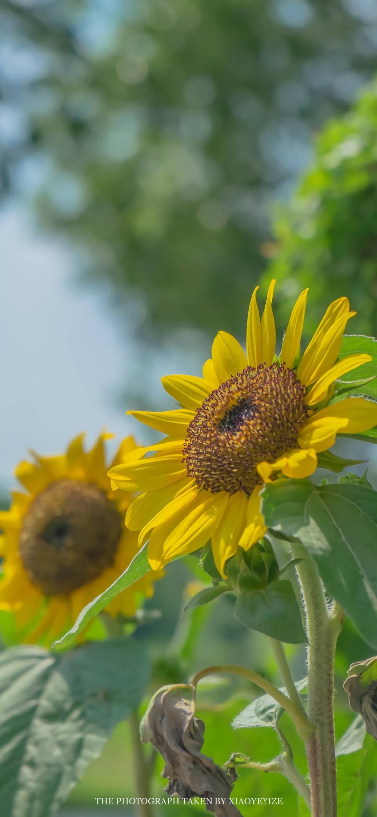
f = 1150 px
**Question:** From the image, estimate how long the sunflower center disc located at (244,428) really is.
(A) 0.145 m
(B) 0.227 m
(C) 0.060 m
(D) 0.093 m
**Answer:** D

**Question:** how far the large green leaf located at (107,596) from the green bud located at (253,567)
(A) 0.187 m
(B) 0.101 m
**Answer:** B

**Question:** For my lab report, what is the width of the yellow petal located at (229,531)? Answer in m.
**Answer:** 0.015 m

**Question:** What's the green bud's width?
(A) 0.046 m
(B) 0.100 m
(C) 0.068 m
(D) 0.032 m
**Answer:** D

